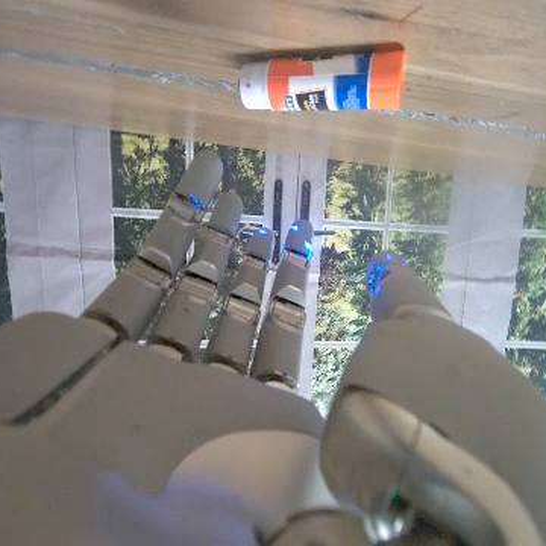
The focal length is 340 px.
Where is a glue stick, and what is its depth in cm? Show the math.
Pixel: (338, 82)
Opposite edges: (240, 83), (402, 78)
Size in the image = sqrt((402 - 240)^2 + (83 - 78)^2) = 162 px
Actual size ≈ 10.1 cm
Distance from the camera = focal length * actual size / size in the image = 340 * 10.1 / 162 = 21.2 cm
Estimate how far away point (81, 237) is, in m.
0.538
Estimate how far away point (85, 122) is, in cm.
46.9
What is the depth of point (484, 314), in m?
0.652
